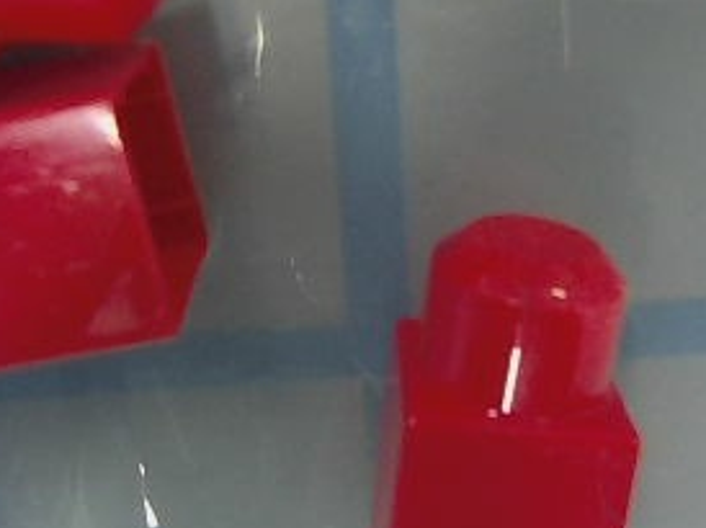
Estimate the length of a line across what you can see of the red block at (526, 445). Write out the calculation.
Physical size ≈ 3.0 cm
Edge pixels: (398, 438), (640, 453)
Size in the image = √((640 − 398)² + (453 − 438)²) = 242 px
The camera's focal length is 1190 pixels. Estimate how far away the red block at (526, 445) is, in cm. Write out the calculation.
Depth = focal length × physical size / size in the image = 1190 × 3.0 / 242 = 14.8 cm
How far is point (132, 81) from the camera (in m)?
0.142
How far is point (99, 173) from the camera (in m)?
0.135
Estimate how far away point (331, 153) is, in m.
0.175
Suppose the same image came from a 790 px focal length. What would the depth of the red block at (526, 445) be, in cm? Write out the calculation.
Depth = focal length × physical size / size in the image = 790 × 3.0 / 242 = 9.8 cm
